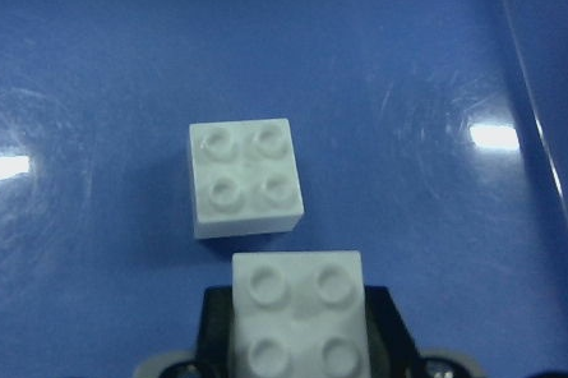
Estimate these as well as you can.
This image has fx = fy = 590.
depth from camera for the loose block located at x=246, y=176 about 18.0 centimeters
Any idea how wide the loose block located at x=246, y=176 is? about 3.2 centimeters
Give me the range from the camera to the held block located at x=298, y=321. about 14.0 centimeters
